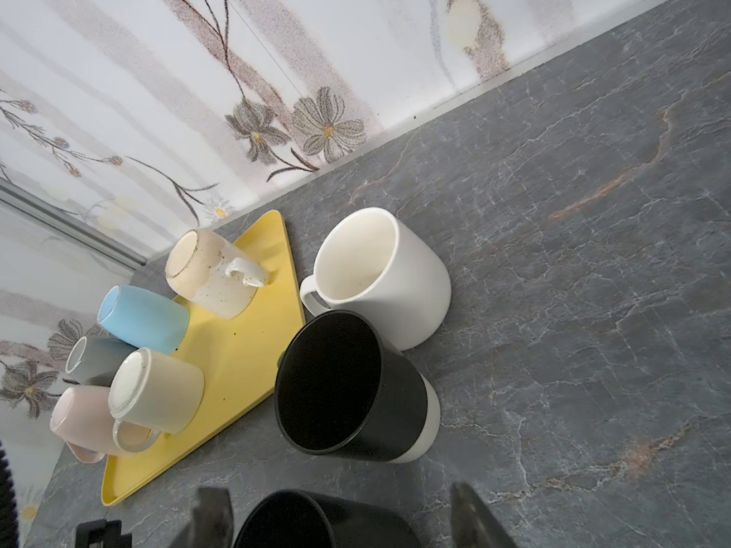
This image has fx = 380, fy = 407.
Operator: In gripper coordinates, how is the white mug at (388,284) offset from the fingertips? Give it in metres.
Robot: 0.038 m to the right / 0.028 m down / 0.181 m forward.
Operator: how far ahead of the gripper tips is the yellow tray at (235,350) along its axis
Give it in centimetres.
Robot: 34.5 cm.
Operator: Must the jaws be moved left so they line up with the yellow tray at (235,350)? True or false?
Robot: True.
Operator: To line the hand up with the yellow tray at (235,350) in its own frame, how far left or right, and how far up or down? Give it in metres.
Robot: 0.129 m to the left / 0.193 m down.
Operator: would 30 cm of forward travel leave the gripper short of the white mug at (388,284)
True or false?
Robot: False.
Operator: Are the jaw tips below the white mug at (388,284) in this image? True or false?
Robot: True.
